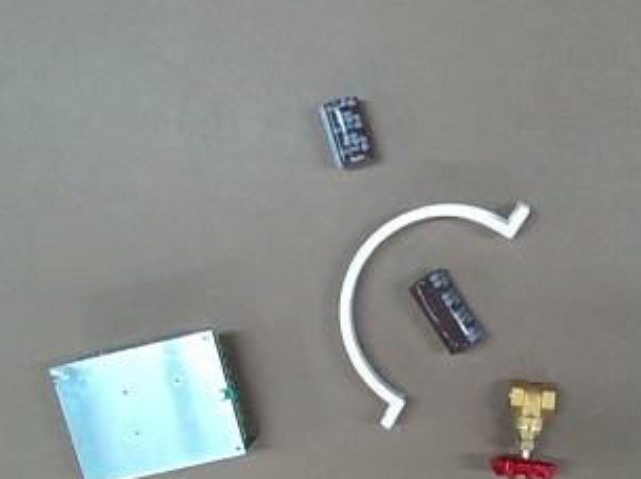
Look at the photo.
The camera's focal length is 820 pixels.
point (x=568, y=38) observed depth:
60.2 cm.
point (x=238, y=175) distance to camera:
64.4 cm.
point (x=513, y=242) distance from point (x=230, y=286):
22.3 cm.
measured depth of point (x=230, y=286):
65.0 cm.
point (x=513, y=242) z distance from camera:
61.6 cm.
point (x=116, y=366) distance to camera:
62.8 cm.
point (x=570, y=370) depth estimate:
61.5 cm.
